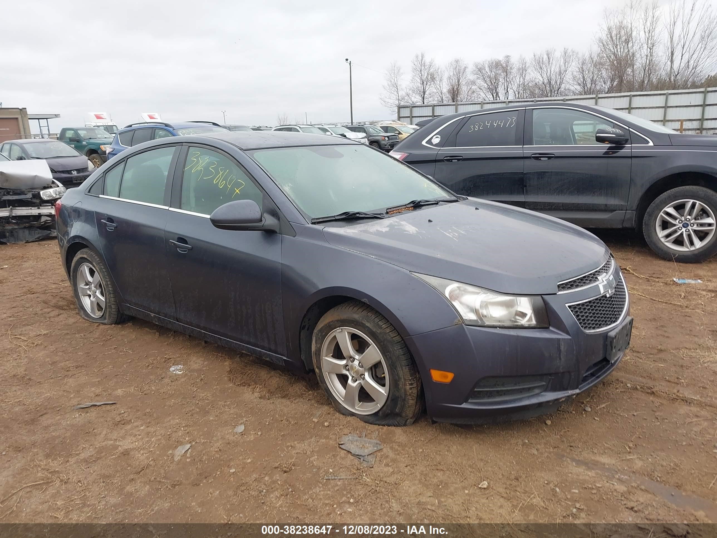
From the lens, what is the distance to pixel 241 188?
3600 mm

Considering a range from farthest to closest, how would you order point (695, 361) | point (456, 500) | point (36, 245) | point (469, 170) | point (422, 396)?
point (36, 245), point (469, 170), point (695, 361), point (422, 396), point (456, 500)

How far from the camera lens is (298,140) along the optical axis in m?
4.14

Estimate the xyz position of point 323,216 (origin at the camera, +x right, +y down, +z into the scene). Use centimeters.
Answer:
(-21, -32, 337)

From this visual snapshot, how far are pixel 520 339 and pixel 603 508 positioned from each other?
30.8 inches

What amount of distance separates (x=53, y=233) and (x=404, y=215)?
7.90 metres

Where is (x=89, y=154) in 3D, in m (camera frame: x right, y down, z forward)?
(-10.20, -4.33, 21.25)

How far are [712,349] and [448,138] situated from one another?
4.31 meters

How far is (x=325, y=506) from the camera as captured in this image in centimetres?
243

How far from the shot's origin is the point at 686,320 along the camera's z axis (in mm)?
4480

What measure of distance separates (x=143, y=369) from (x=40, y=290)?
2871 millimetres

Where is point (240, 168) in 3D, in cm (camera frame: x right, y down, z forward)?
(-77, -65, 363)

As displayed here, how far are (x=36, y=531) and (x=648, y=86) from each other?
44.9 m

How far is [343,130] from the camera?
88.4 feet

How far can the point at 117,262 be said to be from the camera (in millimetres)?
4387

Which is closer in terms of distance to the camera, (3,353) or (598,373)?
(598,373)

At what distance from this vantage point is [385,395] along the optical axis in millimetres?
2934

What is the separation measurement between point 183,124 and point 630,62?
124 feet

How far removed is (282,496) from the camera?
2.51 metres

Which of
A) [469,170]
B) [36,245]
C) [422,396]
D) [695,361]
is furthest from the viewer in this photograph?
[36,245]

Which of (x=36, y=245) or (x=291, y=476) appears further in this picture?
(x=36, y=245)

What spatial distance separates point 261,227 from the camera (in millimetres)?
3291

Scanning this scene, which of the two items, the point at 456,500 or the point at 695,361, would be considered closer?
the point at 456,500
